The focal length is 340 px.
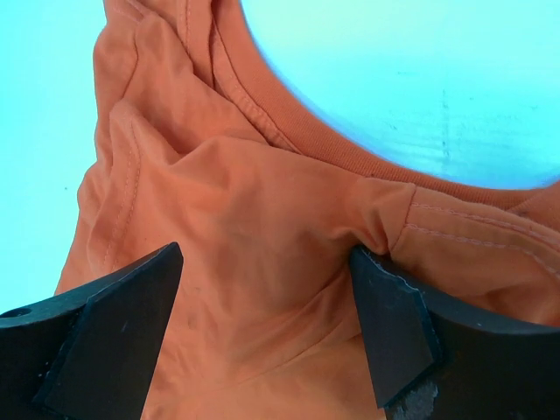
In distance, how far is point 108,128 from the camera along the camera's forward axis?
211mm

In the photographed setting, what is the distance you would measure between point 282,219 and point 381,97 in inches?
2.53

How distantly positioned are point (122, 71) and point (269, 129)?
4.14 inches

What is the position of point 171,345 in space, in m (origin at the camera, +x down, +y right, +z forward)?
(0.075, -0.062, 0.196)

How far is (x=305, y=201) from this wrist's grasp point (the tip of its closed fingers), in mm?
29

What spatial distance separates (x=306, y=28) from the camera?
154 mm

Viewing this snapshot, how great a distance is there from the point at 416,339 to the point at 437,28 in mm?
113

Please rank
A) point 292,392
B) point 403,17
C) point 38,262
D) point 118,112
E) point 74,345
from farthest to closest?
point 38,262 → point 118,112 → point 292,392 → point 403,17 → point 74,345

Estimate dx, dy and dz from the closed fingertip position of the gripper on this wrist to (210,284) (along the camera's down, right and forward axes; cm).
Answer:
(1.8, -2.8, 1.9)

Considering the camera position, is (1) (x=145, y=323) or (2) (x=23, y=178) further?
(2) (x=23, y=178)

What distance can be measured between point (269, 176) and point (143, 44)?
112 mm

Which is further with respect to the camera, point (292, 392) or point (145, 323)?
point (292, 392)

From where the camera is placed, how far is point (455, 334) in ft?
0.207

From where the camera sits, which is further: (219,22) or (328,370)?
(219,22)

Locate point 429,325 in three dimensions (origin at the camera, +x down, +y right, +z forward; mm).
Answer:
(24, 33, 74)

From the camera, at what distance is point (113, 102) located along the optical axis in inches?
8.04

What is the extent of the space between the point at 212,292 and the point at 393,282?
3.87 inches

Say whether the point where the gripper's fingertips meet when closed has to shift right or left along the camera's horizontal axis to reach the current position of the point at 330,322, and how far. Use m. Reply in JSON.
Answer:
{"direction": "right", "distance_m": 0.028}

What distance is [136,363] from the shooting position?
103 millimetres

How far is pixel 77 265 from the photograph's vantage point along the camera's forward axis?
0.828ft

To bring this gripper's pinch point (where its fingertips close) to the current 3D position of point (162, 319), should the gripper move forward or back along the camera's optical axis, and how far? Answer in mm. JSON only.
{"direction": "back", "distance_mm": 24}

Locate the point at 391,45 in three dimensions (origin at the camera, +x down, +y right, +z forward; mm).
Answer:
(-68, 44, 136)

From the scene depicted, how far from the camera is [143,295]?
0.108 m

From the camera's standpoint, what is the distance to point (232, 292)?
0.538 feet

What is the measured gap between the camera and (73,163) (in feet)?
0.858

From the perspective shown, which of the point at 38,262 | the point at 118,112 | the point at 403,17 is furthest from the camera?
the point at 38,262
